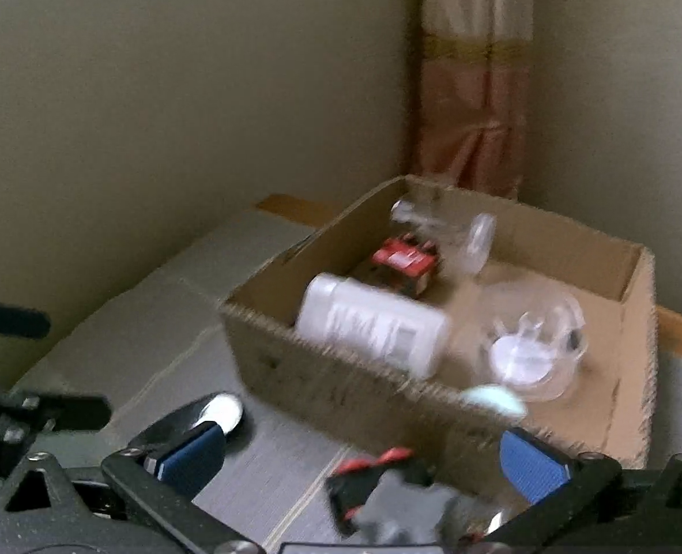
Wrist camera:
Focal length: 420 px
* **distance from camera to the surface at (73,416):** 16 cm
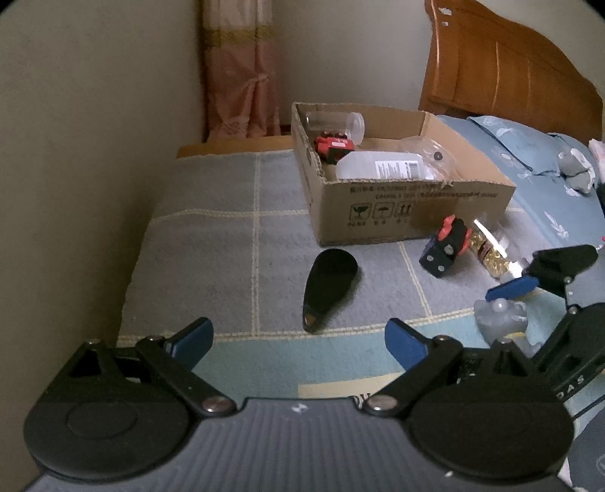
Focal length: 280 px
* **distance from camera to the surface at (100,429):** 4 cm
